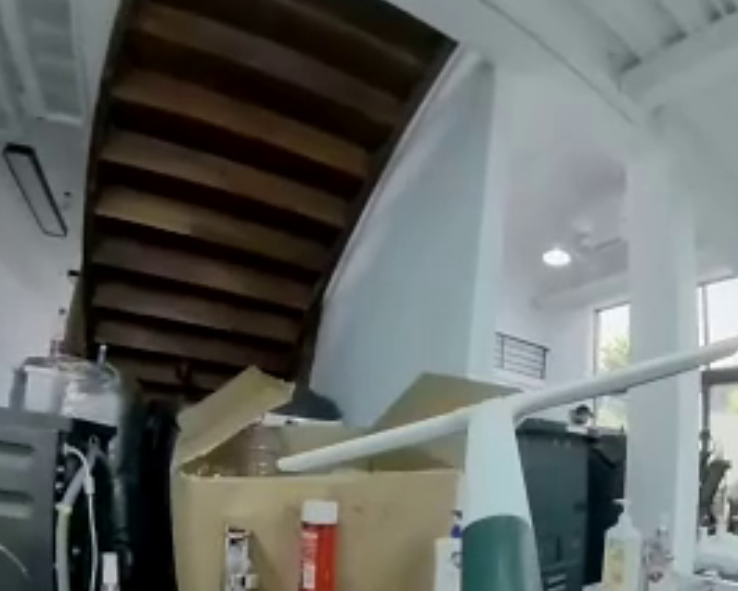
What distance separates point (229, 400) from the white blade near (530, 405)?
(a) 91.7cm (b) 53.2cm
(a)
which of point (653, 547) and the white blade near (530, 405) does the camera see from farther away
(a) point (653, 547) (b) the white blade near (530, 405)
(a)
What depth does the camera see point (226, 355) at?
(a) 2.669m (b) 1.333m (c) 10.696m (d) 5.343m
(a)
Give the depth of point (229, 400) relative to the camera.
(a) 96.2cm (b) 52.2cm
(a)
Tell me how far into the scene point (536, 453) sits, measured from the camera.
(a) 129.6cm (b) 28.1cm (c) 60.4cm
(a)
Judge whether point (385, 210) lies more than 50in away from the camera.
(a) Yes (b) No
(a)
